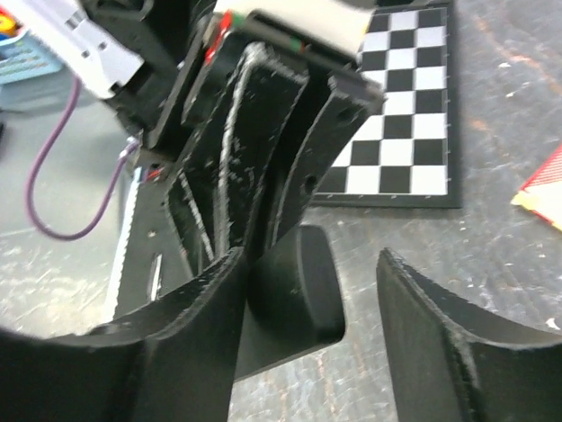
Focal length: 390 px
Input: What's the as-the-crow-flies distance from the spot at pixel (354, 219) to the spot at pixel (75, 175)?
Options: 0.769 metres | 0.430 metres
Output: 0.430 metres
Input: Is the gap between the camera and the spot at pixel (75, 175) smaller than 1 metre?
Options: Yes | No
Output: Yes
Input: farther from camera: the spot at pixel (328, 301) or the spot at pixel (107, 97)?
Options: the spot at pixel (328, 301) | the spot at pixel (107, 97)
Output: the spot at pixel (107, 97)
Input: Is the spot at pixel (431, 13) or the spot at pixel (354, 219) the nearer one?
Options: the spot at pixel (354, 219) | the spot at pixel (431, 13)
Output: the spot at pixel (354, 219)
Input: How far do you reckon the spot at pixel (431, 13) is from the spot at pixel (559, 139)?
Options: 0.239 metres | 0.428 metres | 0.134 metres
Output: 0.239 metres
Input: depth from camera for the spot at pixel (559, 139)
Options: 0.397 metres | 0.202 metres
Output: 0.397 metres
